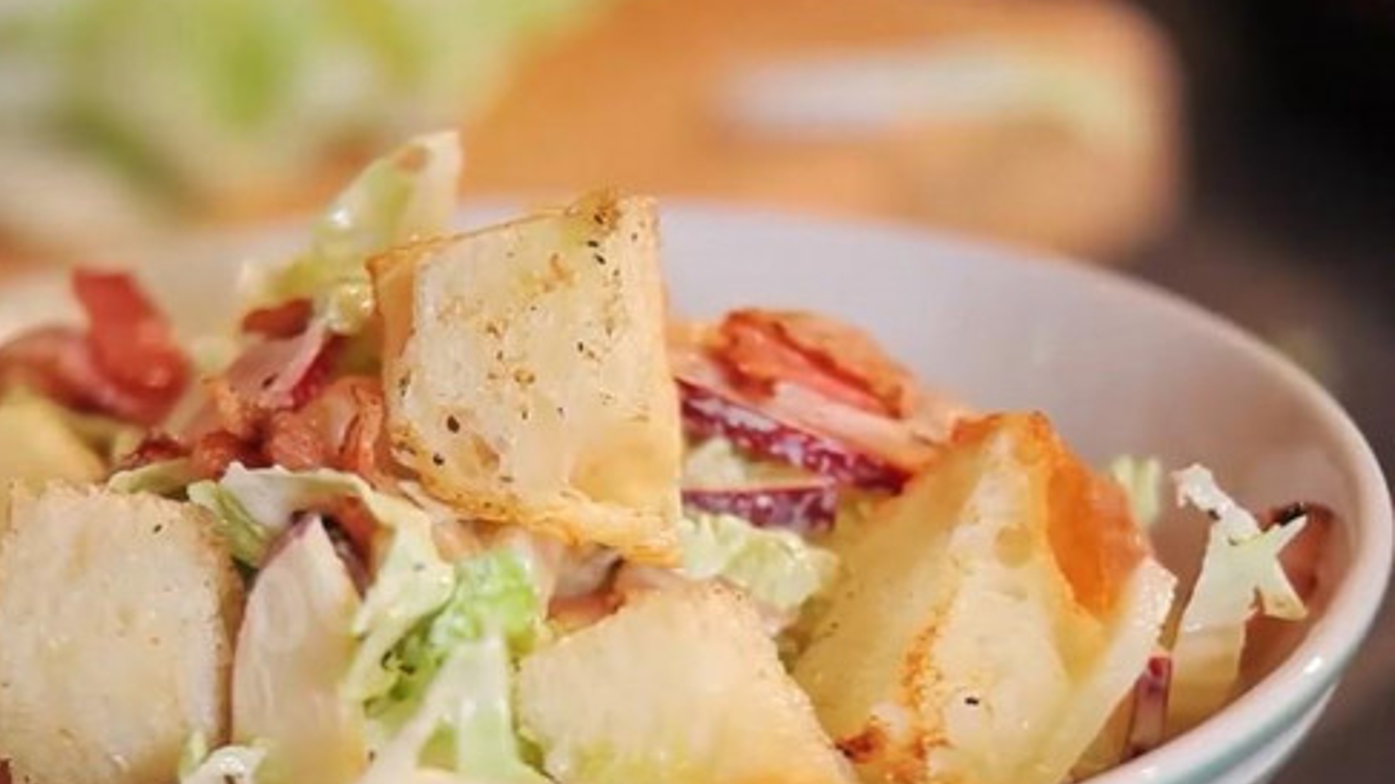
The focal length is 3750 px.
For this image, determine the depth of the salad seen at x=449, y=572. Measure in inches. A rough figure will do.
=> 14 in
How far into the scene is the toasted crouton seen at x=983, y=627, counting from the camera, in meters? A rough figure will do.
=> 0.36 m
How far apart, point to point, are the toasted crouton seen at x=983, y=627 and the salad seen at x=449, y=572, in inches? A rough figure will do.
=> 2 in
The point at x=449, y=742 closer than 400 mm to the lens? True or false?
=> true
